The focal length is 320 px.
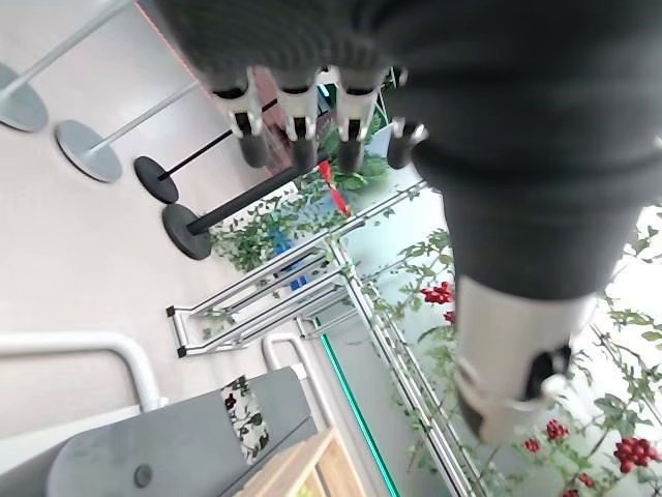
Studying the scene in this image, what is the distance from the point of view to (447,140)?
61 millimetres

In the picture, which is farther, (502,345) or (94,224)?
(94,224)

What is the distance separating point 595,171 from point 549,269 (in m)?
0.02

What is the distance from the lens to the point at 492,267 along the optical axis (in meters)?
0.07

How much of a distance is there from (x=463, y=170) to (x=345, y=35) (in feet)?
0.13

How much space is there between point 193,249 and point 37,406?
3.588 ft

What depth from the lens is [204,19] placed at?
7.3 cm

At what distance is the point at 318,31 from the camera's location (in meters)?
0.07

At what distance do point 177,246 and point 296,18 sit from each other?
1.73 meters

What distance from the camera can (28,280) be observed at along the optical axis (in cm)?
84.4

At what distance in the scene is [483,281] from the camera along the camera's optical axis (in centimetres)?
6.9

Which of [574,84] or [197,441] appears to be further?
[197,441]

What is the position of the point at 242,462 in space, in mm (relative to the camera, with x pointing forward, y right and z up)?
(530, -157, -315)

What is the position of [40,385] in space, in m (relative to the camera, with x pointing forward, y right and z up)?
(0.707, -0.650, -0.255)

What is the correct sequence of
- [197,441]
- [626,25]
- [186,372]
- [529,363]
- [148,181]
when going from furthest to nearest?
[148,181], [186,372], [197,441], [529,363], [626,25]

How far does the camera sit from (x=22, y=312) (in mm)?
785

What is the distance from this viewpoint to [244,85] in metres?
0.12

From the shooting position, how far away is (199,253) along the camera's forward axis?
171.8 cm

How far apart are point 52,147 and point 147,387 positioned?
999mm

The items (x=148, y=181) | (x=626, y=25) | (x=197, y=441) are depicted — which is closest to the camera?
(x=626, y=25)

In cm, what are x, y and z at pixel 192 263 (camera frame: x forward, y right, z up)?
(165.3, -74.3, 2.5)

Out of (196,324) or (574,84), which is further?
(196,324)
